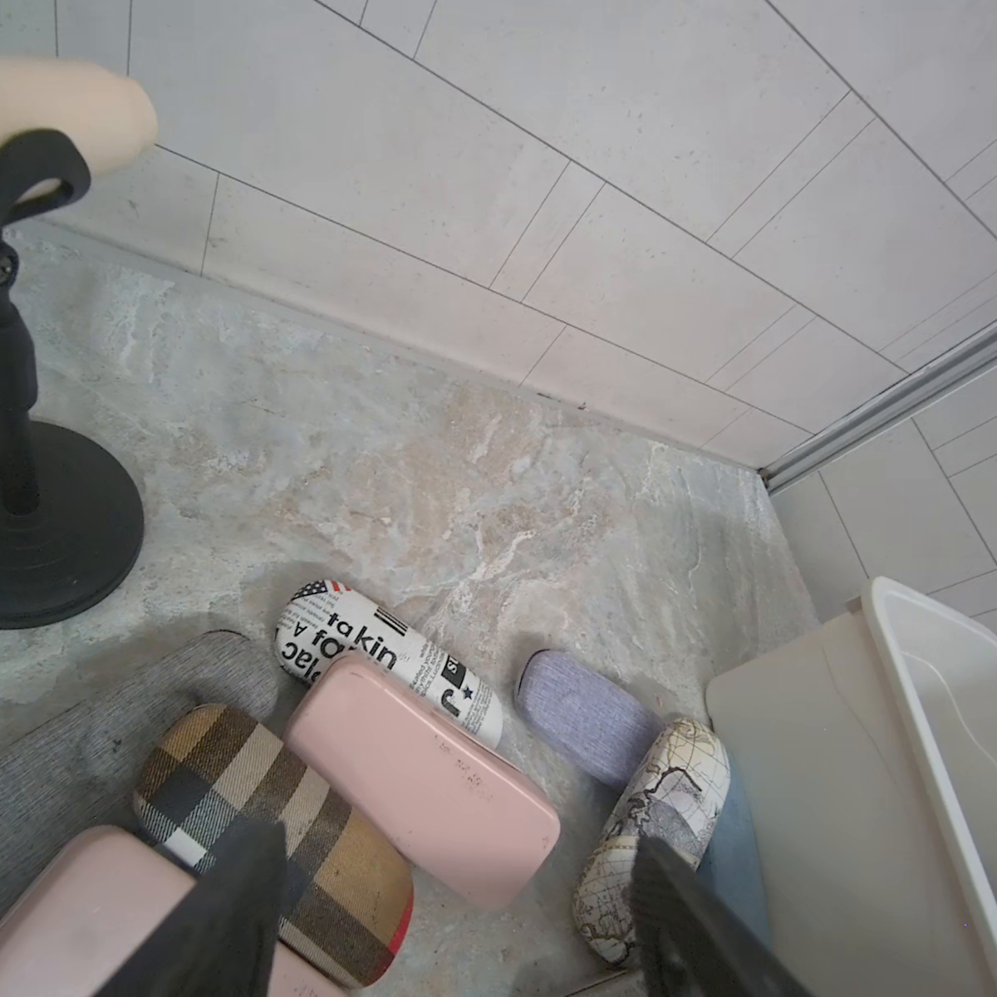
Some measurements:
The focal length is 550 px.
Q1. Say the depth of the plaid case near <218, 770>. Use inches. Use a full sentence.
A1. The camera is separated from the plaid case near <218, 770> by 10 inches.

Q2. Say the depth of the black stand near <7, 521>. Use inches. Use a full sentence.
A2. The camera is separated from the black stand near <7, 521> by 11 inches.

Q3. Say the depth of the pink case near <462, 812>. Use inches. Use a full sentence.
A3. The camera is separated from the pink case near <462, 812> by 12 inches.

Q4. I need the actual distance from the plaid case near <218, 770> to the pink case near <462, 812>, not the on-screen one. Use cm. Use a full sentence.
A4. Measured in 3D, the distance from the plaid case near <218, 770> to the pink case near <462, 812> is 13 centimetres.

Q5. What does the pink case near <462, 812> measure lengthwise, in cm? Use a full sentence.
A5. The physical length of the pink case near <462, 812> comes to roughly 16 centimetres.

